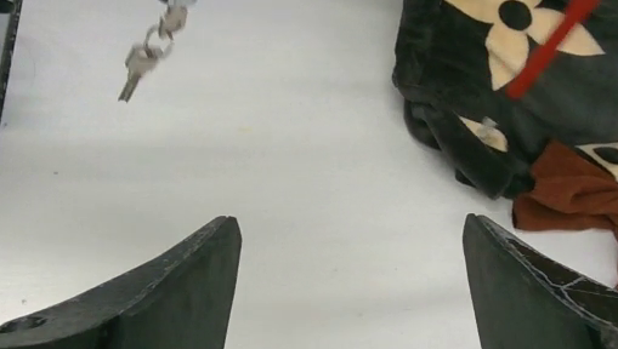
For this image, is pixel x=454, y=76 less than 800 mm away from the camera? Yes
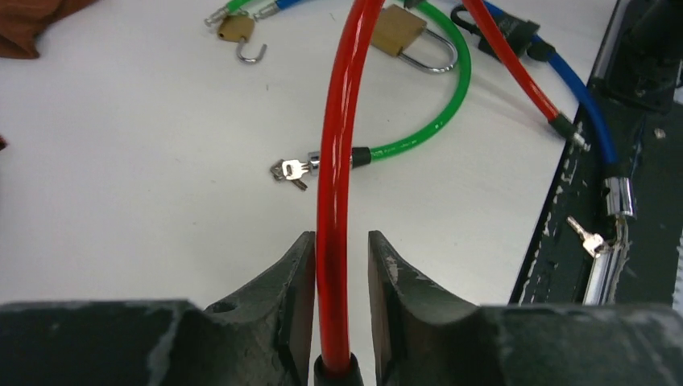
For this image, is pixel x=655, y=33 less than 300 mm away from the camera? No
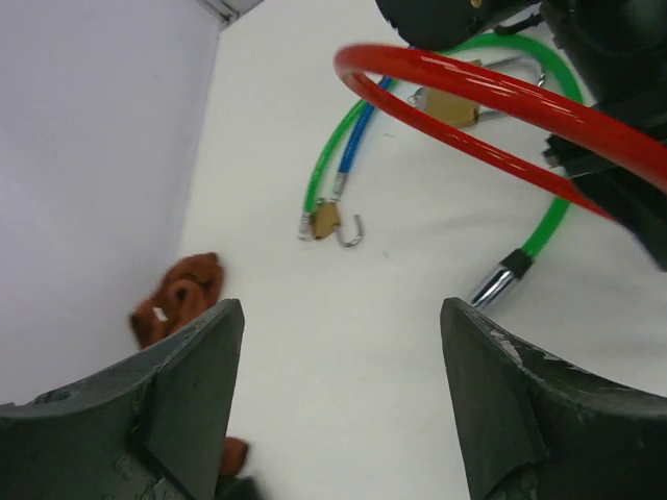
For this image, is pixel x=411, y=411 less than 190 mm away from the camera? No
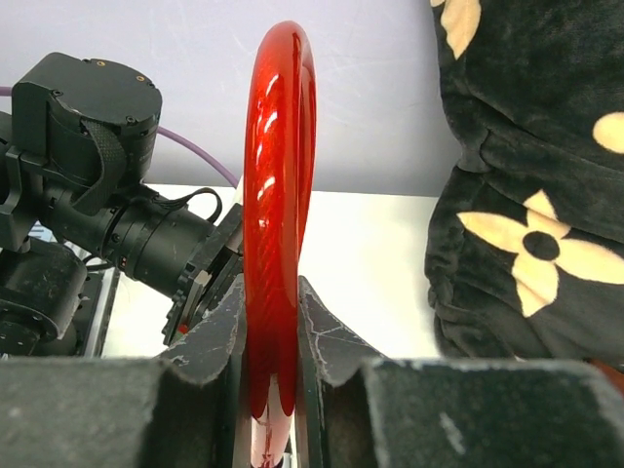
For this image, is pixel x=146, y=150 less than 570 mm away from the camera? Yes
